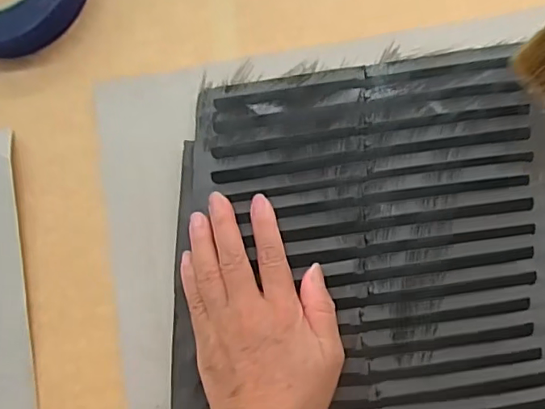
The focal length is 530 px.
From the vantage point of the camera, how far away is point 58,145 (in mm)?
419

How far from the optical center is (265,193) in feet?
1.24

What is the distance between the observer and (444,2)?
399 millimetres

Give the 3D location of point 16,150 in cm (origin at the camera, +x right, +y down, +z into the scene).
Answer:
(-19.0, -3.6, 41.4)

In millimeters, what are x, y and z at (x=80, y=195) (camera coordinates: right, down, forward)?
(-144, -4, 410)

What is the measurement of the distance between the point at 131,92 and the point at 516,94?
0.910 ft

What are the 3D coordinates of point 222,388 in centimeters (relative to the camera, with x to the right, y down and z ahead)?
(-3.2, 11.9, 32.8)

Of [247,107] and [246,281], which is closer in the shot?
[246,281]

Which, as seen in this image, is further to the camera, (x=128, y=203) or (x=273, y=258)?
(x=128, y=203)

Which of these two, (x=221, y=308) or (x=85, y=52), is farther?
(x=85, y=52)

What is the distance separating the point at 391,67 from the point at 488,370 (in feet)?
0.74

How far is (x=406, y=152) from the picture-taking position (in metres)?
0.37

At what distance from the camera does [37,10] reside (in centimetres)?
41.1

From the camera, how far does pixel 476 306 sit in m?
0.34

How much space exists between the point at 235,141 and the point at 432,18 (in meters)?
0.17

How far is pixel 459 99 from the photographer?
378 millimetres

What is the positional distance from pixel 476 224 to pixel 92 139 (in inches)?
11.42

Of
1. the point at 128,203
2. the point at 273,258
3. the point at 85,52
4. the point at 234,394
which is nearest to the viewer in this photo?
the point at 234,394

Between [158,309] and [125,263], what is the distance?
0.138ft

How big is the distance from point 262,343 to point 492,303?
158 mm

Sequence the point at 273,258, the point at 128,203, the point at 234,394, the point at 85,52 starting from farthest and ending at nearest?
the point at 85,52 → the point at 128,203 → the point at 273,258 → the point at 234,394

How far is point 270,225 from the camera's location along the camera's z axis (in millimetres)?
368

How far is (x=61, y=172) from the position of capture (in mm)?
412
